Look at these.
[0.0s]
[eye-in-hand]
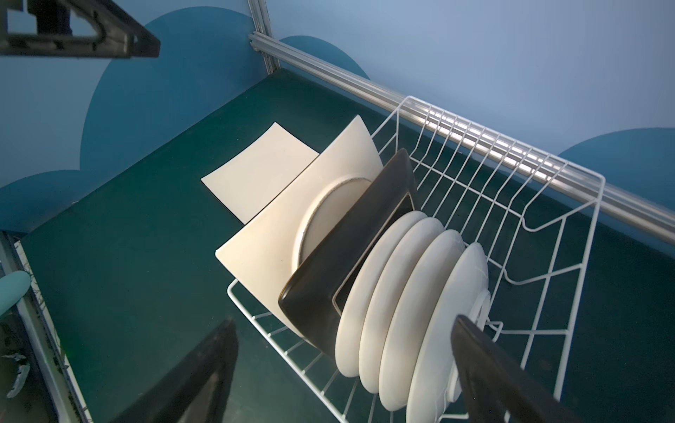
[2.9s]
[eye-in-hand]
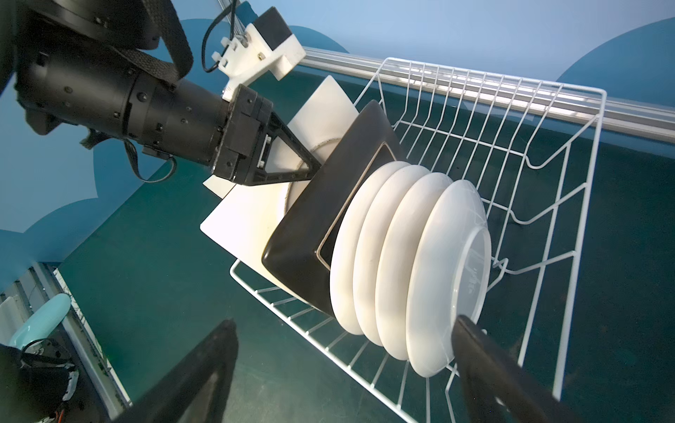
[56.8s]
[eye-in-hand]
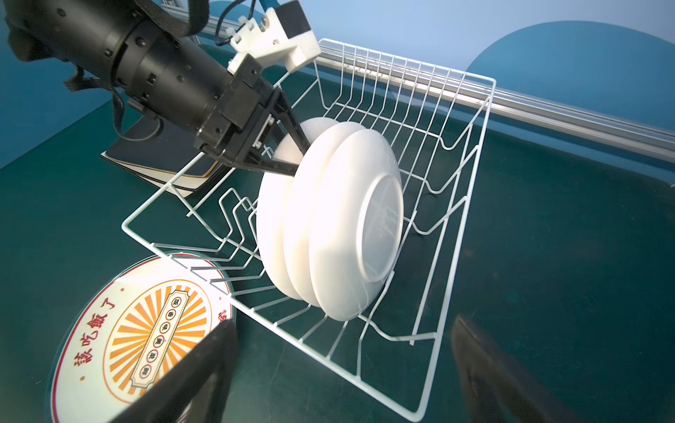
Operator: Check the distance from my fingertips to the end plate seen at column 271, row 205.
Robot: roughly 130 millimeters
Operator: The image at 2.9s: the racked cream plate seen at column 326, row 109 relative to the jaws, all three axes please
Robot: Should be 11 millimeters to the left, 48 millimeters up and 200 millimeters forward.
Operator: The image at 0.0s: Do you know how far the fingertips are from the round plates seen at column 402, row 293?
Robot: Roughly 140 millimeters.
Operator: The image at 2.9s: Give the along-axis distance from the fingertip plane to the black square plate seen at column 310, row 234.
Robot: The black square plate seen at column 310, row 234 is 111 millimeters ahead.
